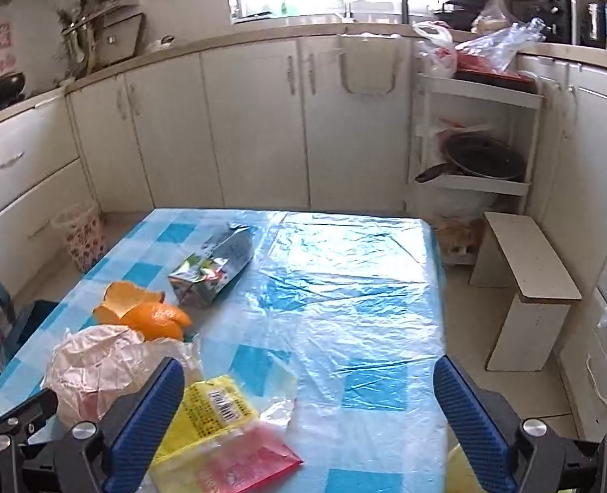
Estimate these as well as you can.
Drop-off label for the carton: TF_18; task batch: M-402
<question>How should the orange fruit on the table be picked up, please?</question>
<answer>Grip it gently around its sides so that it isn't squashed.</answer>
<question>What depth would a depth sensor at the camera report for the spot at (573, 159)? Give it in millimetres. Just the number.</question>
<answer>593</answer>
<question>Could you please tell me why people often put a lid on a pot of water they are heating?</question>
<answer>A lid keeps the heat in, so the water boils sooner.</answer>
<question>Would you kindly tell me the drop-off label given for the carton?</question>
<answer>The label is TF_18.</answer>
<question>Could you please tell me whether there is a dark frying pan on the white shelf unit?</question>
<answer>Yes, there is.</answer>
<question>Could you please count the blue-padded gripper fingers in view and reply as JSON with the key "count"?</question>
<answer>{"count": 2}</answer>
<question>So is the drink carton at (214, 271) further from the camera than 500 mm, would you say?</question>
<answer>no</answer>
